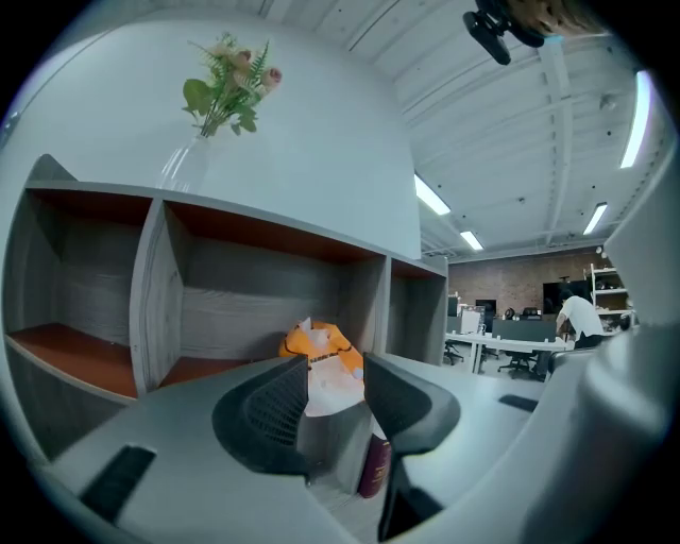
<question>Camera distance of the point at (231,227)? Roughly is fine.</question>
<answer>0.18 m</answer>
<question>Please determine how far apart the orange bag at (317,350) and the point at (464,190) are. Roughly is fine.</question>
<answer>3.11 m</answer>
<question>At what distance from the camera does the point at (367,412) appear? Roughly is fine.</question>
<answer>0.23 m</answer>
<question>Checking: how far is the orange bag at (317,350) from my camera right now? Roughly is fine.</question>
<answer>0.18 m</answer>
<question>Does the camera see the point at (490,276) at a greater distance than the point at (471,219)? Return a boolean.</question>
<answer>true</answer>
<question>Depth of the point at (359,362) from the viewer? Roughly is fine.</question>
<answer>0.19 m</answer>
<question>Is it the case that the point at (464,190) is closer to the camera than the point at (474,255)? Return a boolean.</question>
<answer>true</answer>
